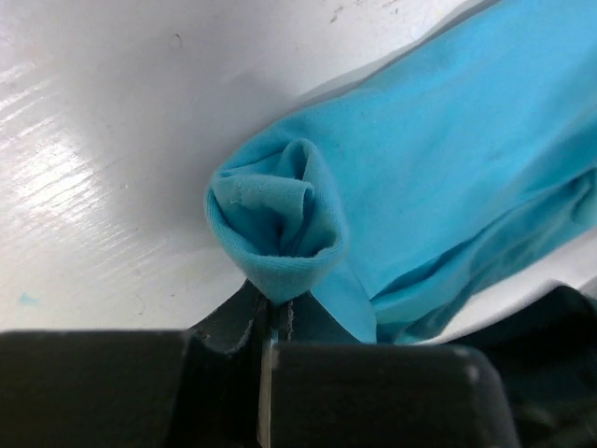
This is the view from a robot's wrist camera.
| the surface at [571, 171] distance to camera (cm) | 20.7 |
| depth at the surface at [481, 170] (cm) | 18.3 |
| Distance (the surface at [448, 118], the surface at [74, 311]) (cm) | 17.4 |
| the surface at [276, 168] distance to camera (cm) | 13.2 |
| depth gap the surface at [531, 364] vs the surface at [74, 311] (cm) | 4.3 |
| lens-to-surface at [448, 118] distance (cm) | 15.5 |
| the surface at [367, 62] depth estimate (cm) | 13.0 |
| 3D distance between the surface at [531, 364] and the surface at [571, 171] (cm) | 11.1 |
